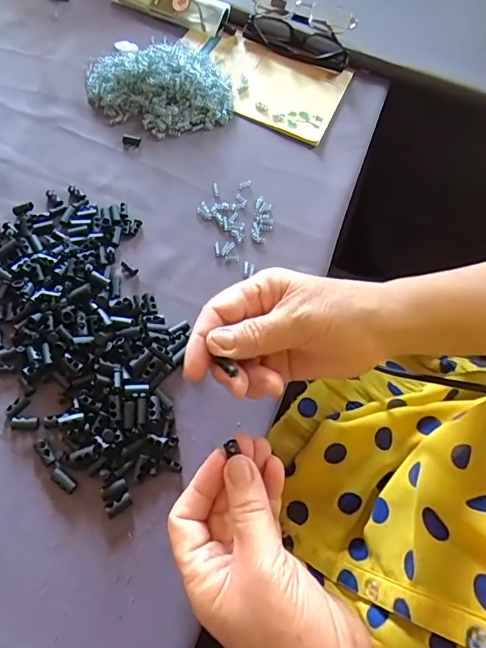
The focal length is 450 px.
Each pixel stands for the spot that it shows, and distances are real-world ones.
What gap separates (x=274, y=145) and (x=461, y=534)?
371 millimetres

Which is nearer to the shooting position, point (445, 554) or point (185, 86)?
point (445, 554)

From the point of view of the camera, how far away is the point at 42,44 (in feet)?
1.57

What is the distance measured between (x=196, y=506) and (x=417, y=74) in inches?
20.88

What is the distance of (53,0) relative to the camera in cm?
50.7

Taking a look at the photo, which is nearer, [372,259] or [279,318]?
[279,318]

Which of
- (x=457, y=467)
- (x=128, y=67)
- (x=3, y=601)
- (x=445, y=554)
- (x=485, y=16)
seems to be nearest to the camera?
(x=3, y=601)

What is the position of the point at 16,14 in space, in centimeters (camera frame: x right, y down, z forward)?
(-28.1, -38.5, 48.3)

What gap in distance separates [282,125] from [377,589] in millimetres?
429

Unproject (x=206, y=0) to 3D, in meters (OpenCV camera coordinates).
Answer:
(-0.045, -0.407, 0.513)

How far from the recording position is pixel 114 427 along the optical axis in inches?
12.76

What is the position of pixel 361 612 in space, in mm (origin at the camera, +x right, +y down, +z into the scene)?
(83, 207, 384)

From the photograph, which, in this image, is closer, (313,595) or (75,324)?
(313,595)

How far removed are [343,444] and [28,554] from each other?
251 mm

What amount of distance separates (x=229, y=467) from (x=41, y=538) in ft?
0.45

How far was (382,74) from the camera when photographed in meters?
0.55

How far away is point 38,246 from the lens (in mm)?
373

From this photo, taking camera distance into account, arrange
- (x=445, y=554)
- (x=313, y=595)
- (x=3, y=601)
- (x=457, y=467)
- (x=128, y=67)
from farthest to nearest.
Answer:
(x=128, y=67) > (x=457, y=467) > (x=445, y=554) > (x=3, y=601) > (x=313, y=595)

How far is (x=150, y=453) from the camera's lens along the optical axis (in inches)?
13.02

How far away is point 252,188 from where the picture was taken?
1.465ft

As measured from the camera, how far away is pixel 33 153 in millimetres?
418

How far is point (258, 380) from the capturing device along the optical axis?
0.29 metres

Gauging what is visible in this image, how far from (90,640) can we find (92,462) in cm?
9.6
